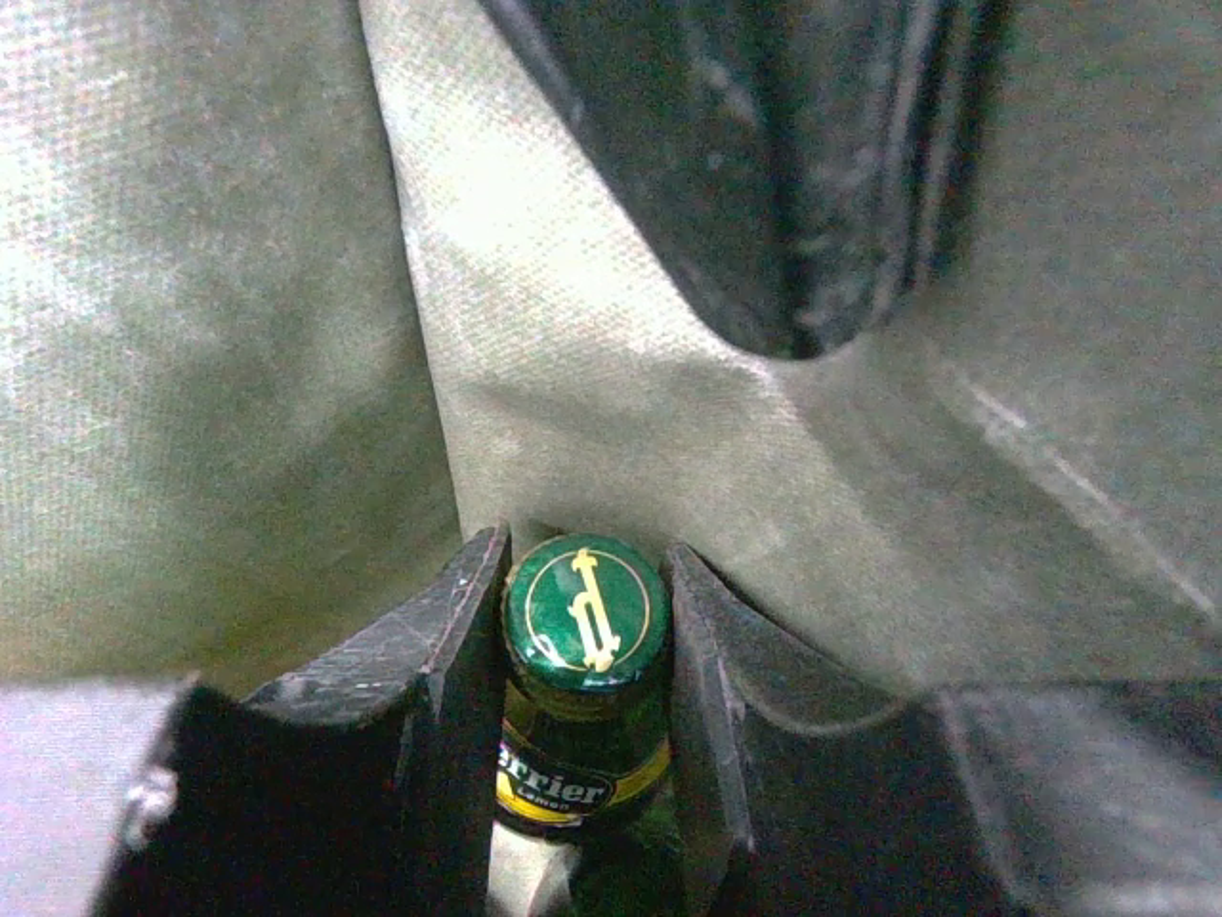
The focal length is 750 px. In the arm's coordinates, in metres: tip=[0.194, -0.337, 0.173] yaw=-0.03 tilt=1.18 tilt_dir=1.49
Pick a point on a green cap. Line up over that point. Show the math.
Green cap: at (587, 610)
Spot straight below the gripper: (587, 558)
Gap right in the image ≈ -0.004 m
Gap up in the image ≈ -0.014 m
Image right, in the arm's axes = (cos(yaw), sin(yaw)) = (cos(-0.03), sin(-0.03)) = (1.000, -0.030)
Image up, in the arm's axes = (-sin(yaw), cos(yaw)) = (0.030, 1.000)
Move = gap right × image right + gap up × image up = -0.004 × (1.000, -0.030) + (-0.014) × (0.030, 1.000) = (-0.004, -0.014) m
Goal = tip + move = (0.194, -0.337) + (-0.004, -0.014) = (0.190, -0.351) m
Distance to move = √((-0.004)² + (-0.014)²) = 0.015 m
Lined up to begin with (within 0.02 m)? 0.015 < 0.02, so yes
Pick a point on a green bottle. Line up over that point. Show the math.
Green bottle: at (583, 763)
Spot straight below the gripper: (587, 558)
Gap right in the image ≈ -0.002 m
Gap up in the image ≈ -0.038 m
Image right, in the arm's axes = (cos(yaw), sin(yaw)) = (cos(-0.03), sin(-0.03)) = (1.000, -0.030)
Image up, in the arm's axes = (-sin(yaw), cos(yaw)) = (0.030, 1.000)
Move = gap right × image right + gap up × image up = -0.002 × (1.000, -0.030) + (-0.038) × (0.030, 1.000) = (-0.003, -0.038) m
Goal = tip + move = (0.194, -0.337) + (-0.003, -0.038) = (0.191, -0.375) m
Distance to move = √((-0.003)² + (-0.038)²) = 0.038 m
Lined up to begin with (within 0.02 m)? 0.038 ≥ 0.02, so no
